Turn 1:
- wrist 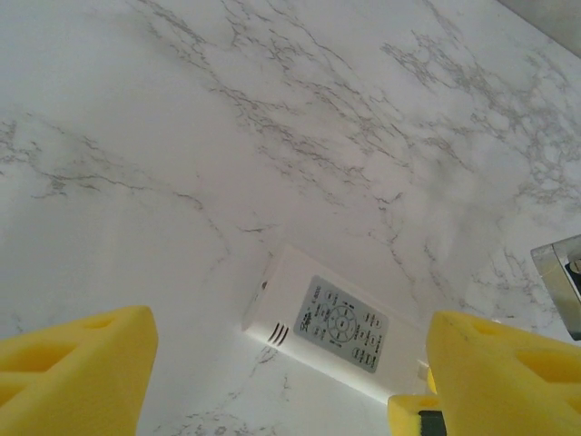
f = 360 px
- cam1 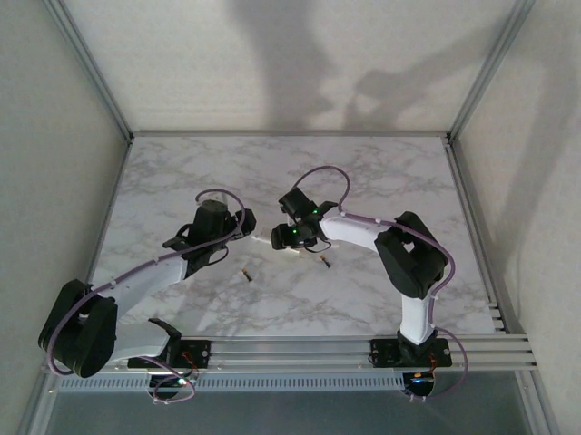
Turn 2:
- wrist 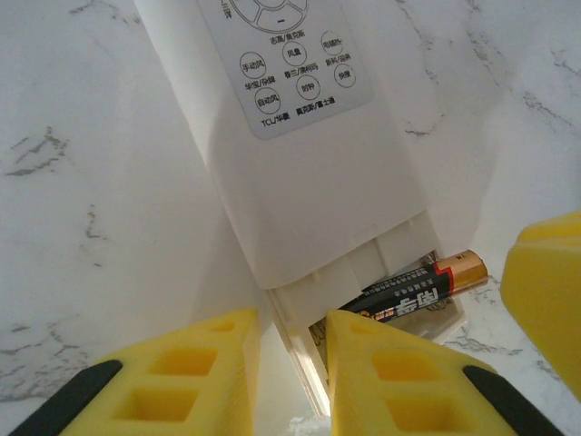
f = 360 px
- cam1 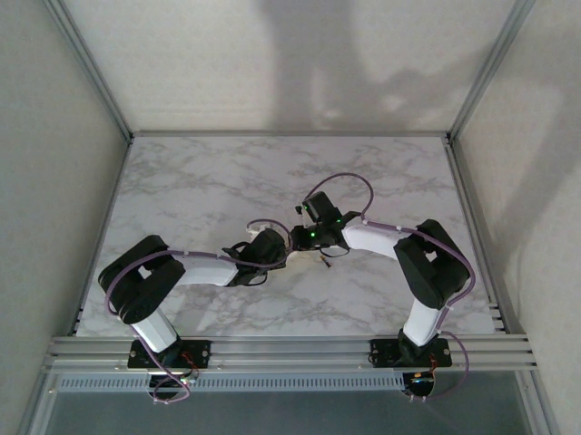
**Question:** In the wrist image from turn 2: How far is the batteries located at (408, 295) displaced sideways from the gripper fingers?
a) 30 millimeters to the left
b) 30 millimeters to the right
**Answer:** b

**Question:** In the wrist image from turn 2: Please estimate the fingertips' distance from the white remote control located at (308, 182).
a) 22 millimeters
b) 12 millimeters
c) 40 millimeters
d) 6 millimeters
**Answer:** c

